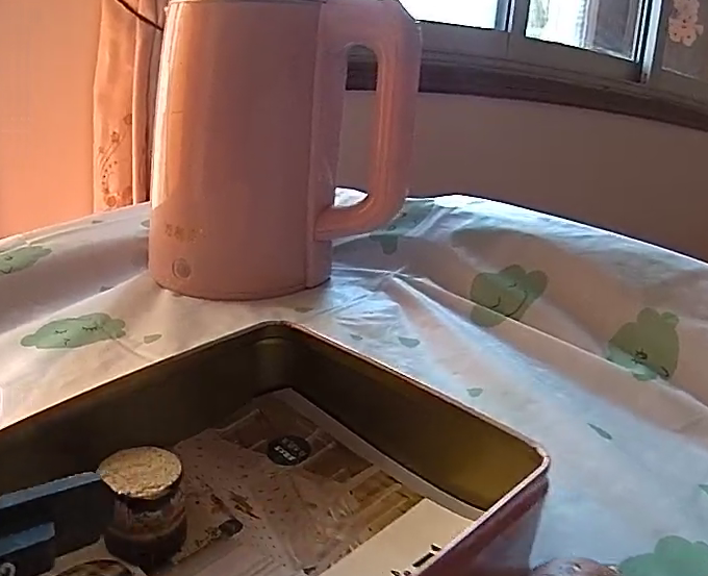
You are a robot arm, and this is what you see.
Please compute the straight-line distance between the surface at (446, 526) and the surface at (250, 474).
Roughly 0.085 metres.
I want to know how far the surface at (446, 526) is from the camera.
Roughly 0.227 metres.
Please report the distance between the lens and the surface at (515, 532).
Roughly 0.187 metres.
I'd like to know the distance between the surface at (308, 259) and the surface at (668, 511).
Roughly 0.292 metres.
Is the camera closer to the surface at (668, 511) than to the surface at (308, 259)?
Yes.
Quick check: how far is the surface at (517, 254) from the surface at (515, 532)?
Roughly 0.263 metres.
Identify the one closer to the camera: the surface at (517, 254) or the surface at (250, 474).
The surface at (250, 474).
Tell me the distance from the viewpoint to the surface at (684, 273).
Roughly 0.373 metres.
